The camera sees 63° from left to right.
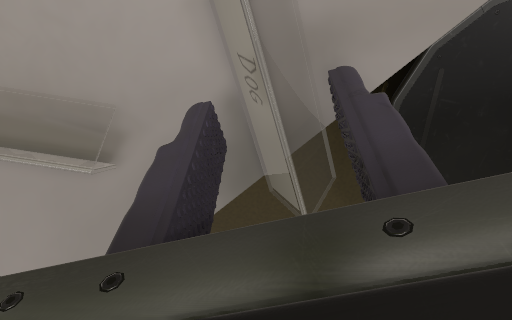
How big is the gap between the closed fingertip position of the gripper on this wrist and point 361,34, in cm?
8.9

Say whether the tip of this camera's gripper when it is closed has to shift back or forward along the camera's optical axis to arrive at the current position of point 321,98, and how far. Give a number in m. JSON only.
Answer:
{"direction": "forward", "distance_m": 0.073}

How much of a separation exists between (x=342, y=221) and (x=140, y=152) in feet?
0.74

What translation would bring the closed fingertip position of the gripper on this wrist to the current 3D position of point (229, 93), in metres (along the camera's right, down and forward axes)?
(-0.025, -0.019, 0.073)

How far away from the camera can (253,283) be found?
65 mm

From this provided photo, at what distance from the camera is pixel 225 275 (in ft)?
0.23

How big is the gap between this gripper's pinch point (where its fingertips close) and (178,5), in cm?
9.5

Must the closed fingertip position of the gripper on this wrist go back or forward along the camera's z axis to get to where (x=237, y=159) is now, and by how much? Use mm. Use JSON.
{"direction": "forward", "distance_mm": 95}

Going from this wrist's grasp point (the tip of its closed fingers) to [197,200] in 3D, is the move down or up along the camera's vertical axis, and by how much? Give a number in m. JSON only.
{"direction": "down", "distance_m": 0.035}

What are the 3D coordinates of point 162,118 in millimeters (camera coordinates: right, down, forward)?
(-59, -26, 266)

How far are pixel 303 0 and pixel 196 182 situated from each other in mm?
140

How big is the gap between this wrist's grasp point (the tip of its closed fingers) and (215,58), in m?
0.08

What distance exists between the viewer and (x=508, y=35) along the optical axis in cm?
72.0

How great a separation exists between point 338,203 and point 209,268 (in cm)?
116.4

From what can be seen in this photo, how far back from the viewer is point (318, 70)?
0.25m

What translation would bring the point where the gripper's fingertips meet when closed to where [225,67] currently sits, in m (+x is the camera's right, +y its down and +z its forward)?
(-0.026, -0.033, 0.065)

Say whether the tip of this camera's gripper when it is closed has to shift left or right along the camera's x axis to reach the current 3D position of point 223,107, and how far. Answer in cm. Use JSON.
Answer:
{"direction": "left", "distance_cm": 2.9}

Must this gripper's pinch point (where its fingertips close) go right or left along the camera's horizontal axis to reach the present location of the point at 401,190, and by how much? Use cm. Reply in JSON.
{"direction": "right", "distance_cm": 2.3}

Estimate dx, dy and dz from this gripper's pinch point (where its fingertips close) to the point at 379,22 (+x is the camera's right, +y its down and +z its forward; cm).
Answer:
(6.1, -5.5, 5.0)

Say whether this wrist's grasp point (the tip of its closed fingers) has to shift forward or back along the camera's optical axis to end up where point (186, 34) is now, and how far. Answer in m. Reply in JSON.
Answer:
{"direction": "forward", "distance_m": 0.056}
